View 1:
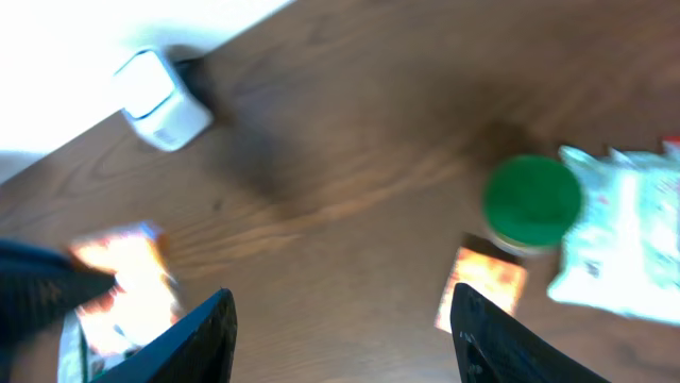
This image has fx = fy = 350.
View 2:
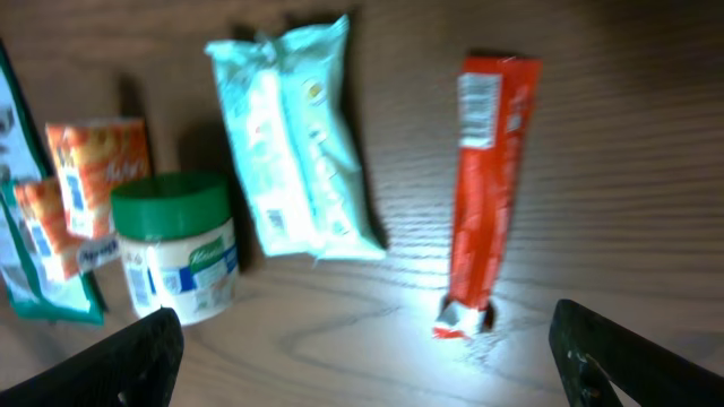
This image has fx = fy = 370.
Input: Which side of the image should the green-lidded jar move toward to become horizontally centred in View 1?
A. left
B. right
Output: A
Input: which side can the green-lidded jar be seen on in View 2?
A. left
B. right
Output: A
